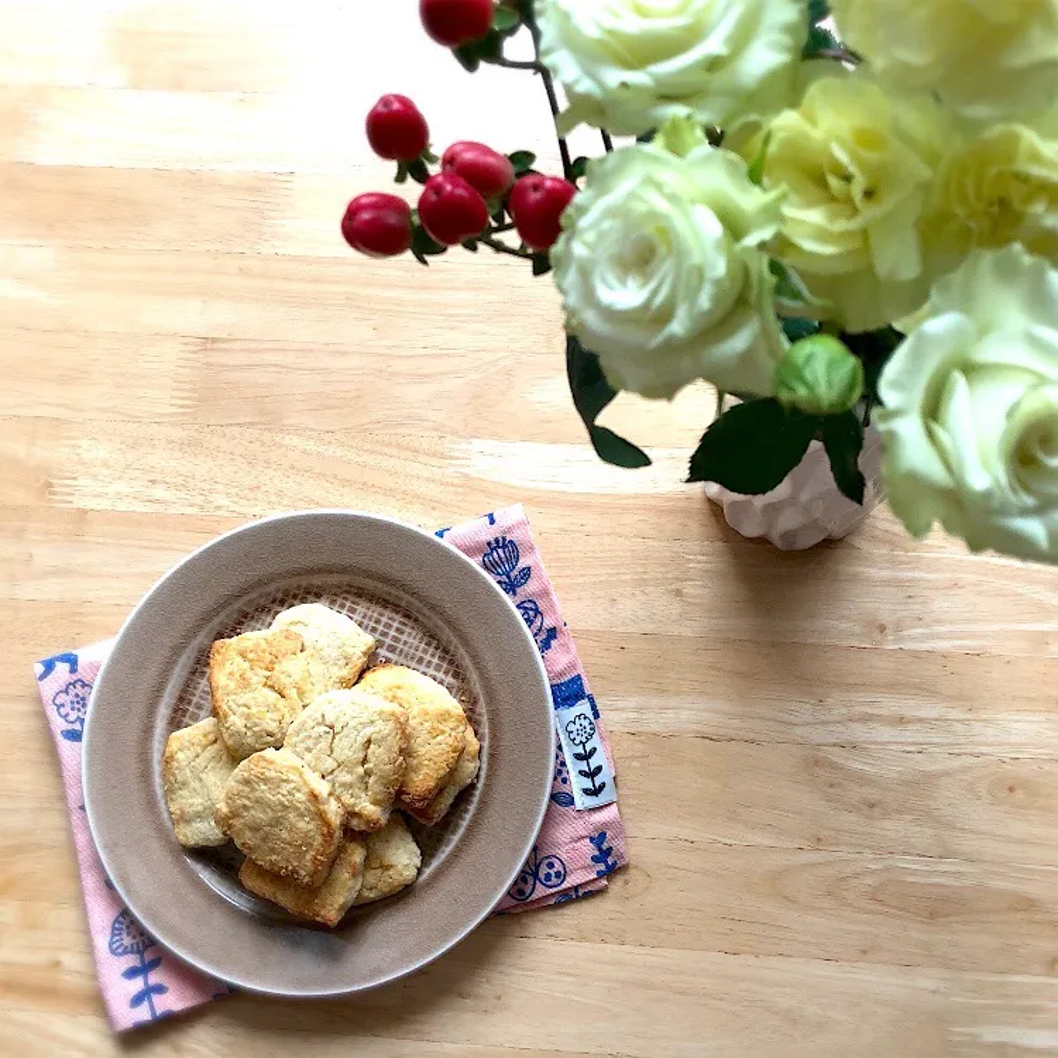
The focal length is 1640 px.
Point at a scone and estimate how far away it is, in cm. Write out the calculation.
Position in the image: (354, 751)
Endpoints: (327, 693), (384, 825)
Apparent size = √((384 − 327)² + (825 − 693)²) = 144 px
Actual size ≈ 5.9 cm
Distance = focal length × actual size / apparent size = 1640 × 5.9 / 144 = 67.2 cm
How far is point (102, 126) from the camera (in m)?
0.805
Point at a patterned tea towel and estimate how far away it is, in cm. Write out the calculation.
Position in the image: (540, 879)
Endpoints: (88, 888), (596, 706)
Apparent size = √((596 − 88)² + (888 − 706)²) = 540 px
Actual size ≈ 23.6 cm
Distance = focal length × actual size / apparent size = 1640 × 23.6 / 540 = 71.7 cm
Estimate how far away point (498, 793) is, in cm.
70.2
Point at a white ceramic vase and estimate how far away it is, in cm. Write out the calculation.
Position in the image: (804, 501)
Endpoints: (730, 525), (880, 477)
Apparent size = √((880 − 730)² + (525 − 477)²) = 157 px
Actual size ≈ 6.7 cm
Distance = focal length × actual size / apparent size = 1640 × 6.7 / 157 = 70.0 cm
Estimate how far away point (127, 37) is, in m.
0.815
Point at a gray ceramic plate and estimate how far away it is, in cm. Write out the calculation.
Position in the image: (414, 634)
Endpoints: (193, 964), (439, 540)
Apparent size = √((439 − 193)² + (964 − 540)²) = 490 px
Actual size ≈ 21.1 cm
Distance = focal length × actual size / apparent size = 1640 × 21.1 / 490 = 70.6 cm
